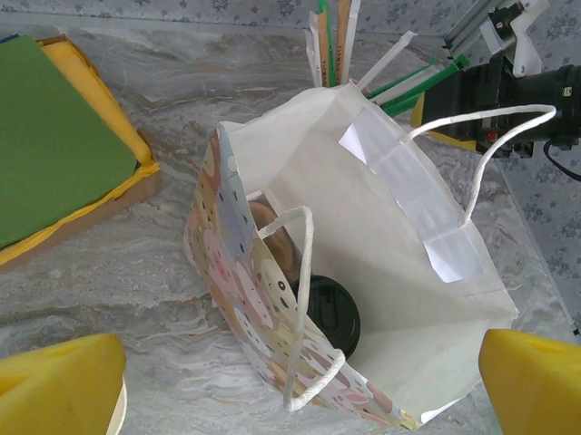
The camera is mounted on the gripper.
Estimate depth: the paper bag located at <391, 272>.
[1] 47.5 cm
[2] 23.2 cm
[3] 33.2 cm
3
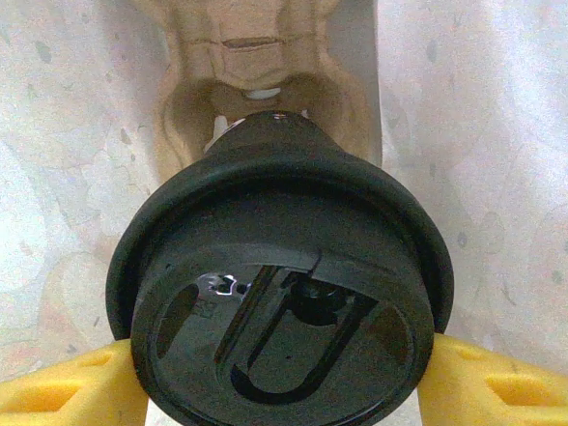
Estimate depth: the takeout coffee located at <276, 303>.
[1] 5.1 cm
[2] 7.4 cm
2
